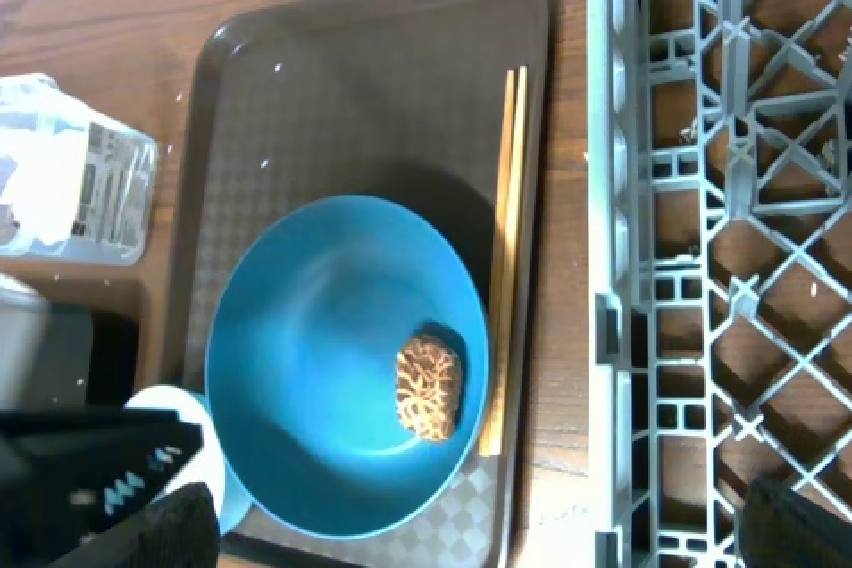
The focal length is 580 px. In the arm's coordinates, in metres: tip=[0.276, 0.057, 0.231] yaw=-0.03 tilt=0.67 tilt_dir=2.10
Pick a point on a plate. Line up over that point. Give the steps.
Plate: at (320, 386)
Spot straight below the gripper: (639, 446)
Gap right in the picture ≈ -0.223 m
Gap up in the picture ≈ 0.027 m
Picture right, in the arm's axes = (cos(yaw), sin(yaw)) = (cos(-0.03), sin(-0.03)) = (1.000, -0.030)
Picture up, in the arm's axes = (-sin(yaw), cos(yaw)) = (0.030, 1.000)
Move = gap right × picture right + gap up × picture up = -0.223 × (1.000, -0.030) + 0.027 × (0.030, 1.000) = (-0.222, 0.034) m
Target = tip + move = (0.276, 0.057) + (-0.222, 0.034) = (0.054, 0.091) m
Distance to move = √((-0.222)² + 0.034²) = 0.225 m
Already lined up (within 0.02 m)? 0.225 ≥ 0.02, so no
